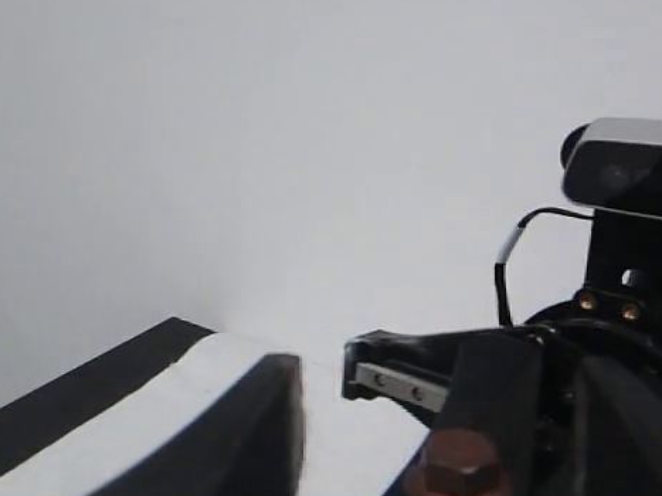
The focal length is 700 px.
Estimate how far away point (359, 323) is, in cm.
74.7
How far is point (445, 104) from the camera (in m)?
0.641
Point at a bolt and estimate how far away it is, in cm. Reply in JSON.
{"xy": [461, 465], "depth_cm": 13.4}
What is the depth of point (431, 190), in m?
0.671
